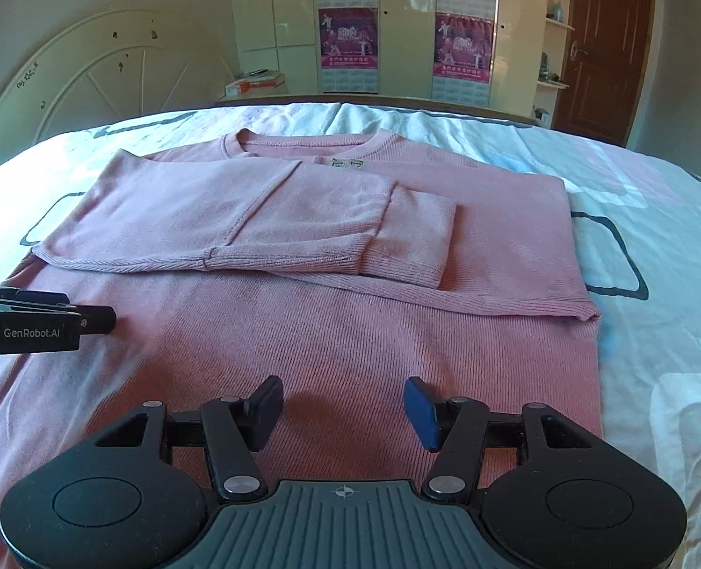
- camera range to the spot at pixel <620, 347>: 6.8 inches
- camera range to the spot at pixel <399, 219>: 9.7 inches
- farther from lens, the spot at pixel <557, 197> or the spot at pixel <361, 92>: The spot at pixel <361, 92>
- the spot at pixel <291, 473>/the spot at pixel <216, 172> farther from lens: The spot at pixel <216, 172>
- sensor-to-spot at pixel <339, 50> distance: 78.4 inches
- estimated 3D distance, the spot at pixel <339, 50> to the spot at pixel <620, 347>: 96.9 inches
